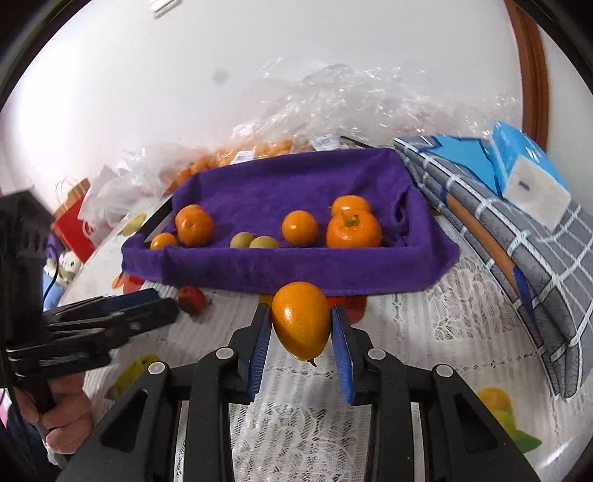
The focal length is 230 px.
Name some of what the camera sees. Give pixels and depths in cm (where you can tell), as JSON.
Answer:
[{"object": "orange oval fruit", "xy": [300, 323], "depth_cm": 10.4}, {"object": "red bag", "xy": [74, 223]}, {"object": "checked grey cloth", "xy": [519, 237]}, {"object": "blue-white box", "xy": [526, 171]}, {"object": "purple towel", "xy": [297, 271], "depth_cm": 16.1}]

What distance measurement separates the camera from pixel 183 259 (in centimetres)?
18.3

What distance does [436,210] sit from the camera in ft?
0.70

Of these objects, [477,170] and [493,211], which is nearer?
[493,211]

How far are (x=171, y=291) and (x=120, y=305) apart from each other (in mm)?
65

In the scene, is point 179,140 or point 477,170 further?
point 179,140

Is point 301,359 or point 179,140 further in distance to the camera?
point 179,140

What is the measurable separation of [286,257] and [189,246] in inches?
5.41

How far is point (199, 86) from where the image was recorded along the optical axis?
1.282 feet

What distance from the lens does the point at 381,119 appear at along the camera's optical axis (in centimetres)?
34.1

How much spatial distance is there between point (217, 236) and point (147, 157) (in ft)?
0.79

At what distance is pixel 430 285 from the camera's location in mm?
151

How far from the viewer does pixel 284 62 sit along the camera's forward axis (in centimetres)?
34.3

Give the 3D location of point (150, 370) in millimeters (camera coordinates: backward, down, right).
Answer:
(-60, 42, -54)

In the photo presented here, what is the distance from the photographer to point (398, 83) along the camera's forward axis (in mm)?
316

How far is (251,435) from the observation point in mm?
100

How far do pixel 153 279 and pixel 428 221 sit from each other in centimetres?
27.1

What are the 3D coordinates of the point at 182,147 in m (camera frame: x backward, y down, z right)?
(-0.398, -0.220, -0.247)
